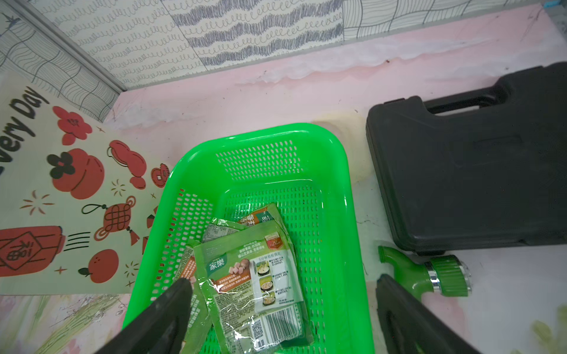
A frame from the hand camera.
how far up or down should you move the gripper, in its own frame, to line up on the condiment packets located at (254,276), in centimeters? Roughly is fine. The up/down move of the end effector in its own frame that lines it up with the condiment packets located at (254,276) is 14 cm down.
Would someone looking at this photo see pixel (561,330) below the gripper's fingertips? Yes.
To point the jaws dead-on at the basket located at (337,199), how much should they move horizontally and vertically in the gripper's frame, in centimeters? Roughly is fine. In the tool frame, pointing the fingers straight at the basket located at (337,199) calls for a shift of 6 cm right and 4 cm down.
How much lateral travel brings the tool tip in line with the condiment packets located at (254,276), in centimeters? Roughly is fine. Maybe 4 cm left.
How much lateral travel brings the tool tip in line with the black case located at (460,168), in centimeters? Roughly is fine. Maybe 20 cm right.
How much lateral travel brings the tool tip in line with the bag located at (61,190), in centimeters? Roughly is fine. Maybe 23 cm left.
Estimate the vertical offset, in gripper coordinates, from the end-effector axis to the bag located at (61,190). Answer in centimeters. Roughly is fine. The gripper's vertical error to the bag located at (61,190), expressed in its own frame, is 2 cm down.
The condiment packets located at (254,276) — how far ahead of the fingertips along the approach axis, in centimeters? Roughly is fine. The condiment packets located at (254,276) is 11 cm ahead.
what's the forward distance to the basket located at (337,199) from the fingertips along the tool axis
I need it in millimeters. About 126 mm along the axis.
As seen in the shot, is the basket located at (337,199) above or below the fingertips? The basket located at (337,199) appears above the fingertips in the shot.
